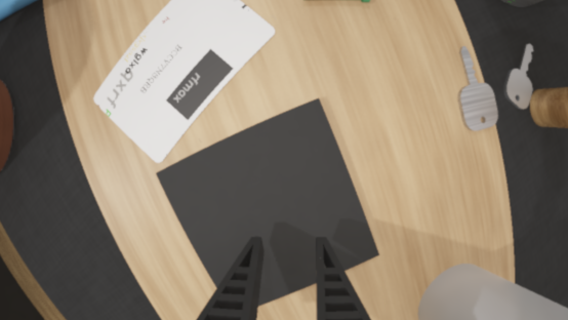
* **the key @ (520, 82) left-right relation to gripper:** right
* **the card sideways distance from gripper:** left 52 mm
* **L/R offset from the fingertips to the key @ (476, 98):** right 100 mm
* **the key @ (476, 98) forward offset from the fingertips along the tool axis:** 59 mm
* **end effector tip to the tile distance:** 23 mm
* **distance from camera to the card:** 124 mm
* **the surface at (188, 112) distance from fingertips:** 78 mm
